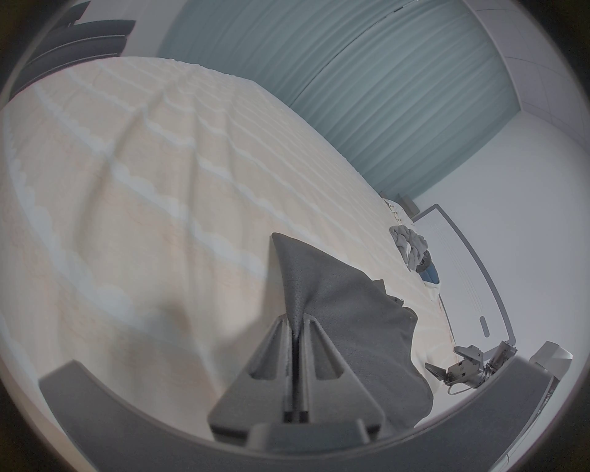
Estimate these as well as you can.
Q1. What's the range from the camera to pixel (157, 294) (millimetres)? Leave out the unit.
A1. 72

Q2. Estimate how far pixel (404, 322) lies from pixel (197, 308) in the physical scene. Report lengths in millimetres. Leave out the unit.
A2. 293

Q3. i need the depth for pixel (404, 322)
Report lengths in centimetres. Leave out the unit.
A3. 21.3

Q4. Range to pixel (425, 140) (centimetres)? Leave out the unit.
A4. 118.6

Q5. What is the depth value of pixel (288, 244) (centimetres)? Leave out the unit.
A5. 13.7

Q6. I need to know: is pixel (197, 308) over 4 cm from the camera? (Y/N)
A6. Y.

